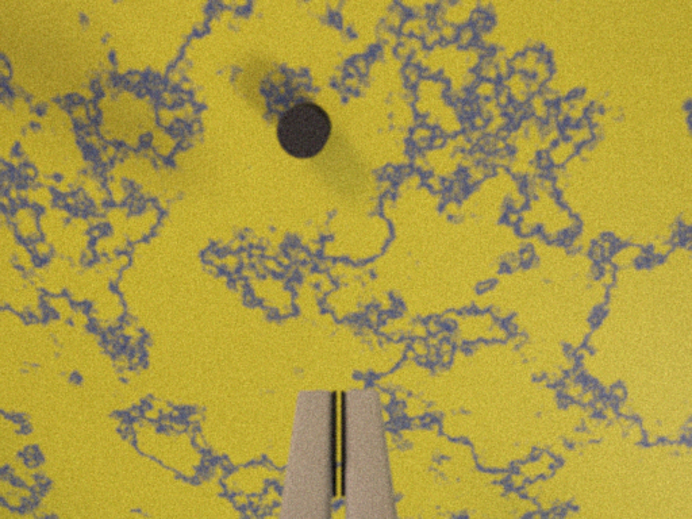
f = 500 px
the surface at x=138, y=360 depth estimate ... 8.0 inches
the surface at x=393, y=152 z distance from camera ... 6.5 inches
the surface at x=333, y=237 observed depth ... 7.0 inches
the cap at x=304, y=130 depth estimate ... 5.9 inches
distance camera to the surface at x=368, y=227 ... 6.9 inches
lens-to-surface at x=92, y=88 distance ... 6.4 inches
the surface at x=495, y=218 depth (from camera) ... 6.8 inches
